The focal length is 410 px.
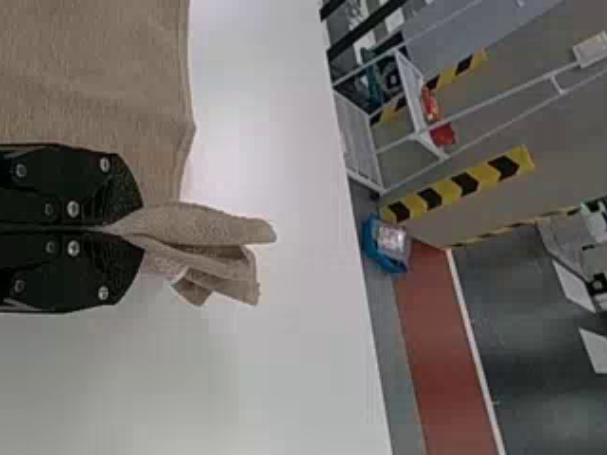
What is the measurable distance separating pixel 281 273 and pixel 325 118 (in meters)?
0.25

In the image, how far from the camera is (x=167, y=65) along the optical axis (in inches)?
12.94

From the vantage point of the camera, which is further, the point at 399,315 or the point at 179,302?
the point at 399,315

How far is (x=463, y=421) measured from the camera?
2352 millimetres

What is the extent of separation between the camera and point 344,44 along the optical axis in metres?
2.22

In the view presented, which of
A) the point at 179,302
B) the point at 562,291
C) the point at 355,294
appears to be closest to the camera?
the point at 179,302

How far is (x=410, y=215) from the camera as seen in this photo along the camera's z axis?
90.52 inches

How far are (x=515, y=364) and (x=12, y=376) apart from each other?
3730 millimetres

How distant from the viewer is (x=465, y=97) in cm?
218.5

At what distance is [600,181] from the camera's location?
2.16m

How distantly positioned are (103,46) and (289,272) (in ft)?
0.78

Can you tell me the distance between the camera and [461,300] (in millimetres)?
2952

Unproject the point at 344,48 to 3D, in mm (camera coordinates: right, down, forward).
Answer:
(219, -976, 2244)

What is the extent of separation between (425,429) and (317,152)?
1976 mm

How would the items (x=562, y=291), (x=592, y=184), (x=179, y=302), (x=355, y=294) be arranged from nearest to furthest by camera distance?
(x=179, y=302) → (x=355, y=294) → (x=592, y=184) → (x=562, y=291)

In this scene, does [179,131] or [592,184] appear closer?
[179,131]

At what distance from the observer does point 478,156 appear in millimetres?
2063

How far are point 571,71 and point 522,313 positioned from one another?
2.70m

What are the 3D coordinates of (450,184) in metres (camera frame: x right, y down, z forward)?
(0.746, -0.218, 2.135)

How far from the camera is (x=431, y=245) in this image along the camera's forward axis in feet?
9.52

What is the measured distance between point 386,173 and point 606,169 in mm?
1048

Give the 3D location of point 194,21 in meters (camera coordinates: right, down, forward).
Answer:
(-0.112, -0.210, 0.412)

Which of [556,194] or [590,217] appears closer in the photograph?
[556,194]
